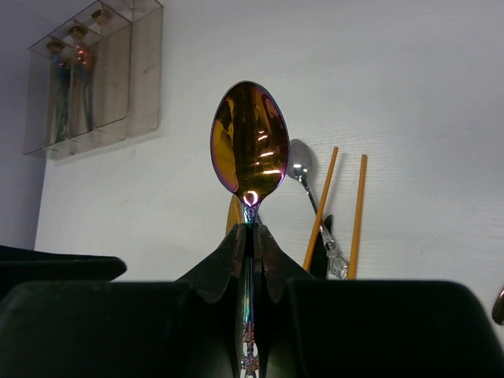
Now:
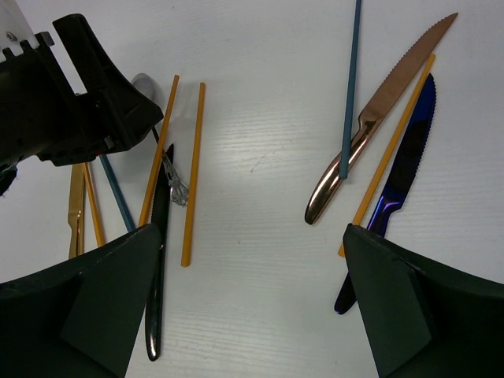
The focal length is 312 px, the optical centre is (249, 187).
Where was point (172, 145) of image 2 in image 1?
[330, 215]
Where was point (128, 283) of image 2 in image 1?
on the gripper
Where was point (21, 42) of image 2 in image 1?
moved
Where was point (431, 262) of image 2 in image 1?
on the gripper
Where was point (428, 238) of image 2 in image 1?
out of view
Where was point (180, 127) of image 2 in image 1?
[339, 198]
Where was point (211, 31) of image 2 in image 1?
[372, 101]
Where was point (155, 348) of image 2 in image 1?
out of view
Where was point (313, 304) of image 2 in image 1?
out of view
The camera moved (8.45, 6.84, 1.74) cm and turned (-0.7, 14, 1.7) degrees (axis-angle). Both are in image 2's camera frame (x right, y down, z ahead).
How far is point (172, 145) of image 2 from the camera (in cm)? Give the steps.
Match in image 1: (330, 215)
Lens distortion: small
Without the rotation = (330, 215) rotated by (0.7, -14, -1.7) degrees = (253, 209)
Disparity in x = 253 − 172 = 81 px
Pixels from centre = 253 − 249 = 4 px
Depth = (focal length × move right − pixels from centre × move ahead) ÷ disparity = (312 × 8.45 − 4 × 1.74) ÷ 81 = (2636.4 − 6.96) ÷ 81 = 2629.44 ÷ 81 = 32.5 cm
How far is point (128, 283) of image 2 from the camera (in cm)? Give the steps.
Match in image 1: it moves with the camera, so can't triangulate
Estimated depth ≈ 11.4 cm
